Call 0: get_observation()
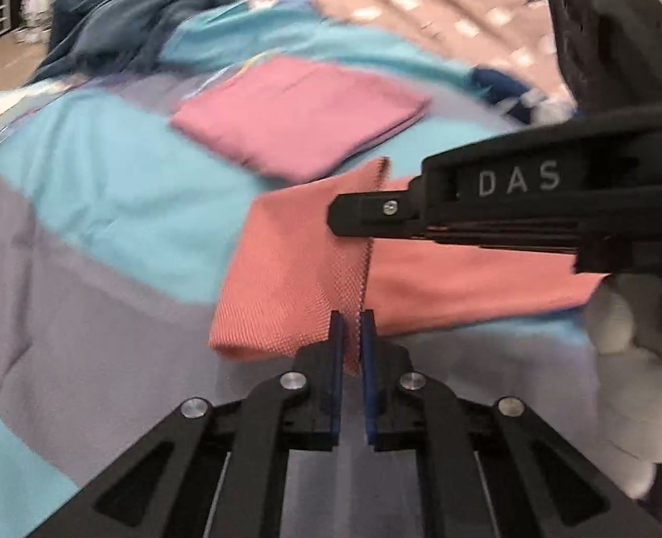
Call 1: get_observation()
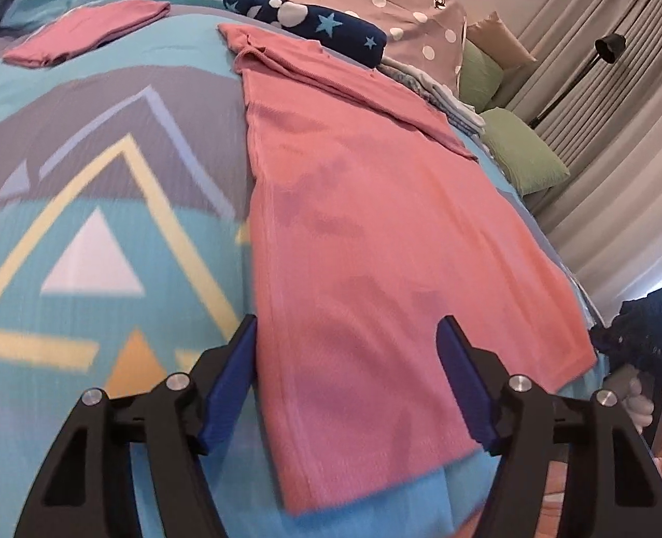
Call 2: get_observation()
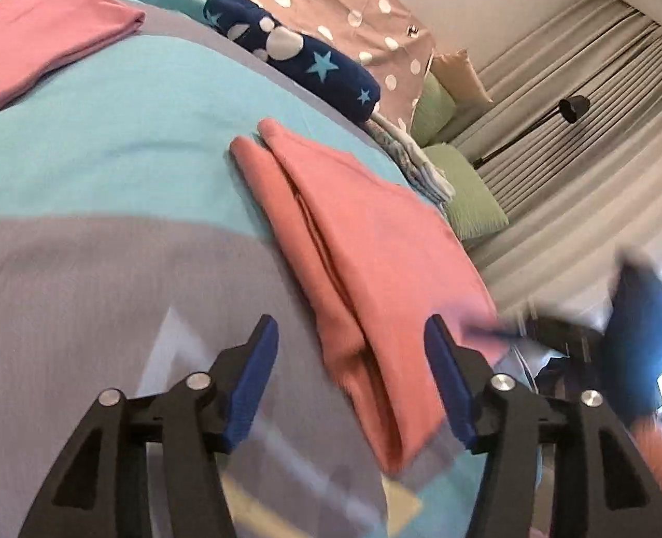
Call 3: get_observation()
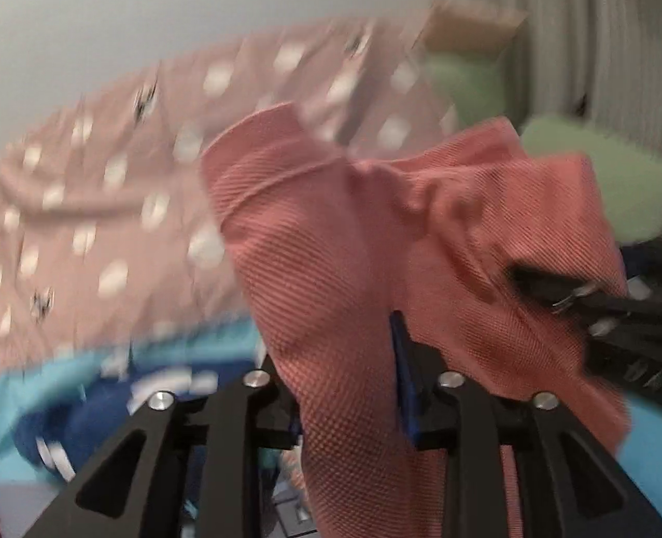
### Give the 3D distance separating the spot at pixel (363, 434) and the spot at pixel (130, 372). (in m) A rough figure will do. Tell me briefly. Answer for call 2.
Best guess: 0.12 metres.

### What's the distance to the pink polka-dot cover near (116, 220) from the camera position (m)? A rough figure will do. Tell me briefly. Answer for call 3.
Looks like 0.59 metres.

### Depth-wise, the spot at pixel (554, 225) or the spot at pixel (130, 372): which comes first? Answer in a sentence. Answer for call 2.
The spot at pixel (130, 372) is in front.

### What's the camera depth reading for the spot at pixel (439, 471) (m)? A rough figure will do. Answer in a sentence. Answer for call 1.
It's 0.12 metres away.

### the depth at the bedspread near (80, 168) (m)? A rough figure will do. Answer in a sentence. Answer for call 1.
It's about 0.12 metres away.

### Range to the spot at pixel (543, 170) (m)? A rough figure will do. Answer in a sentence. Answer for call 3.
I'd estimate 0.13 metres.

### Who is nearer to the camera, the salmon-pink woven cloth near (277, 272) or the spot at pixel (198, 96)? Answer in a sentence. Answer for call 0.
The salmon-pink woven cloth near (277, 272) is the nearer one.

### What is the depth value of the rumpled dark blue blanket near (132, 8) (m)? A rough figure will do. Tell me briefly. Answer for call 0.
Somewhere near 0.33 metres.

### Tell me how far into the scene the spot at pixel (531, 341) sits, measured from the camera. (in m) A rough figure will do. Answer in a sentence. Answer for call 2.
The camera is 0.20 metres from the spot at pixel (531, 341).

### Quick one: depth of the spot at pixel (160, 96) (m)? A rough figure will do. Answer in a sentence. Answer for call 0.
Its depth is about 0.39 metres.

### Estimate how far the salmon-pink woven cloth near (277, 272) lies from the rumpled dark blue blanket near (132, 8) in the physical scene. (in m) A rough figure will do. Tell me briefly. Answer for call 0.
Close to 0.58 metres.

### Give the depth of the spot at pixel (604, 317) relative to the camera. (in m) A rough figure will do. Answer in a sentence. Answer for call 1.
Its depth is about 1.01 metres.

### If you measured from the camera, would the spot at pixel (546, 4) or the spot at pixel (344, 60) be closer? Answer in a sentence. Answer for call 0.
It looks like the spot at pixel (344, 60) is nearer.

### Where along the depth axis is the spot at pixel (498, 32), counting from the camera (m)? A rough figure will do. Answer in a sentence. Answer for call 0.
I'd estimate 0.68 metres.

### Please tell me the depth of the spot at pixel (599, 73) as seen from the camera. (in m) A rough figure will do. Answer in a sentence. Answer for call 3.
The spot at pixel (599, 73) sits about 0.59 metres away.

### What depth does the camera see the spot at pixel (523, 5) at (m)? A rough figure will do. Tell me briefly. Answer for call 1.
Roughly 1.11 metres from the viewpoint.

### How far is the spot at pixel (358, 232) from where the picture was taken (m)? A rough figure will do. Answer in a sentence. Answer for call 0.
The spot at pixel (358, 232) sits about 0.13 metres away.

